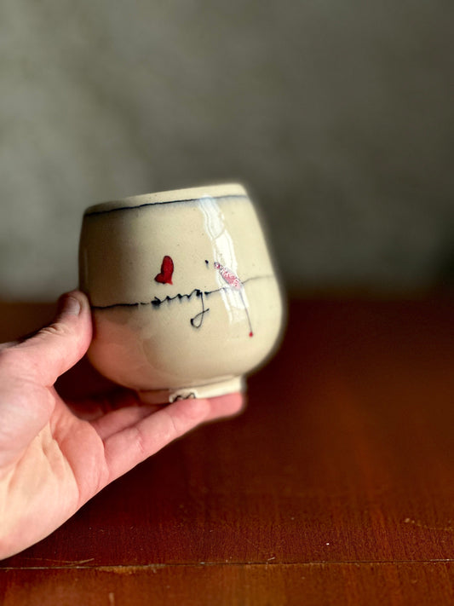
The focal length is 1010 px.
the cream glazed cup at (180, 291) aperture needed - 9.2 cm
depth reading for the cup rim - 44.6 cm
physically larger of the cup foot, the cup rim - The cup rim
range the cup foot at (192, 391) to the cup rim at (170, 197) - 9.6 cm
